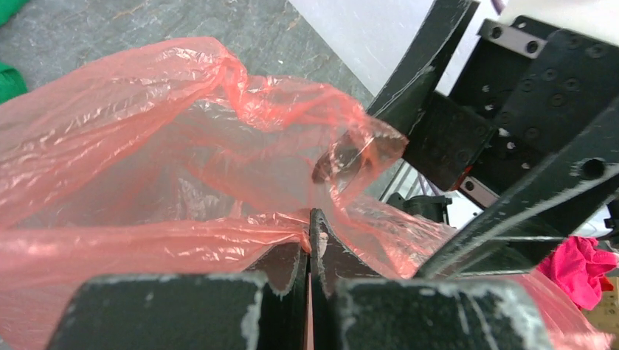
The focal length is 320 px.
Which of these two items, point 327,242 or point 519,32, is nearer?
point 327,242

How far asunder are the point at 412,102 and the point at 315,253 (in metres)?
0.12

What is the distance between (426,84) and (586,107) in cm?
7.1

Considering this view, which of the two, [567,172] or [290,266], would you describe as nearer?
[290,266]

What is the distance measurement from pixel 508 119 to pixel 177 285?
0.18m

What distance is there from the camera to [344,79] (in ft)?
2.28

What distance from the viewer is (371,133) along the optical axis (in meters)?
0.17

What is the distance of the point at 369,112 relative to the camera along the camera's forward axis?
6.66 inches

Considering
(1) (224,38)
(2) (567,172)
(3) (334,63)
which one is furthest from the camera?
(3) (334,63)

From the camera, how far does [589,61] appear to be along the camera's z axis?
0.444 feet

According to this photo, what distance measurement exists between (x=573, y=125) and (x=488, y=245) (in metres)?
0.07

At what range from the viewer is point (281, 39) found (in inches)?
25.30

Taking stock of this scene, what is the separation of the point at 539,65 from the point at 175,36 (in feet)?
1.74

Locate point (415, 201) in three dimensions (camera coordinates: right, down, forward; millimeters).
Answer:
(162, 40, 482)

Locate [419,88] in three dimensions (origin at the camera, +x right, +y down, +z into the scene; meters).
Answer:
(0.059, -0.047, 0.171)

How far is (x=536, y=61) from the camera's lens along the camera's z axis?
14.9cm

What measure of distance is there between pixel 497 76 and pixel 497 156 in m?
0.04

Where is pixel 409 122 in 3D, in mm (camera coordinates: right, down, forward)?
(59, -31, 188)

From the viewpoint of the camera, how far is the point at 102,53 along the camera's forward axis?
0.45 metres

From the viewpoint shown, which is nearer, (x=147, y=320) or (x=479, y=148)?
(x=147, y=320)

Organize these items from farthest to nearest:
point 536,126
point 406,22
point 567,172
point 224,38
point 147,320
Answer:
point 406,22 → point 224,38 → point 536,126 → point 567,172 → point 147,320

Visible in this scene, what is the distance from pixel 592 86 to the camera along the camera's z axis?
0.446ft

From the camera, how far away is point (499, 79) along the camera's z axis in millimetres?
173
